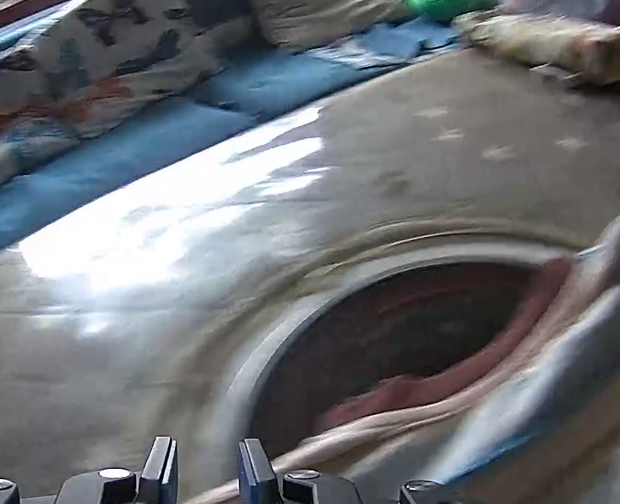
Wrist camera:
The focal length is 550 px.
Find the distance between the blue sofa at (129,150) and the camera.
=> About 133.5 centimeters from the camera.
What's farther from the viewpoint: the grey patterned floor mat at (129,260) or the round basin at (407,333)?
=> The farther one is the grey patterned floor mat.
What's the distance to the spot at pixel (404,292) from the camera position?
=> About 28.5 centimeters from the camera.
